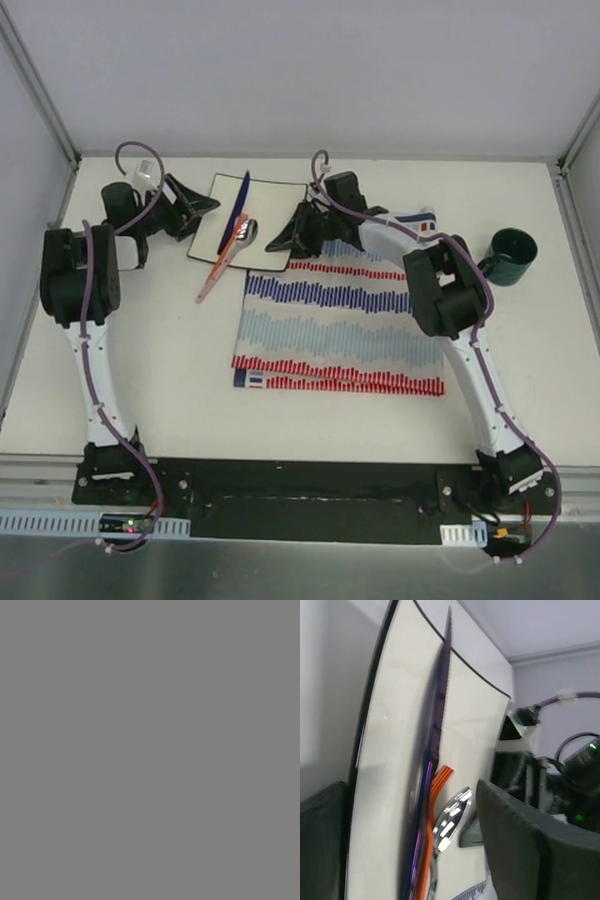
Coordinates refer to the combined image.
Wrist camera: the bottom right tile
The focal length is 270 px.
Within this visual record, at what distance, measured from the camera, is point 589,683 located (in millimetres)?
850

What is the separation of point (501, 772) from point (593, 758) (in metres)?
0.108

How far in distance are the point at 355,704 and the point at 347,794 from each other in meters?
0.074

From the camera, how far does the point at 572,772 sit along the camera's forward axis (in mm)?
357

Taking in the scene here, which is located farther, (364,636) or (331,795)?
(364,636)

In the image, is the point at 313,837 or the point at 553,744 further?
the point at 553,744

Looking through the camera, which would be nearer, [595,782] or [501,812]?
[501,812]

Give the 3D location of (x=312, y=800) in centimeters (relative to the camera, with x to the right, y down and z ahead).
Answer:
(-5.6, 2.1, 10.5)

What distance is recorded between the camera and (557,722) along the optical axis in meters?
0.868

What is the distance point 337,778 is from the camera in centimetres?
16.6

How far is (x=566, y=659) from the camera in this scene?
0.858 m

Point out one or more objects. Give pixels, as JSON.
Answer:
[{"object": "knife", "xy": [439, 706]}, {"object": "plate", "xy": [396, 725]}]

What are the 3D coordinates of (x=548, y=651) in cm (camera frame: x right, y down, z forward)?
(28.7, -28.9, 85.3)

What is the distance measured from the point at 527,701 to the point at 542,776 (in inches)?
23.77

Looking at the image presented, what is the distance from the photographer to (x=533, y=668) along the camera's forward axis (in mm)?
885

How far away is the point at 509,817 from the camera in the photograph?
9.8 centimetres

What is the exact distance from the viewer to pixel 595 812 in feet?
1.189
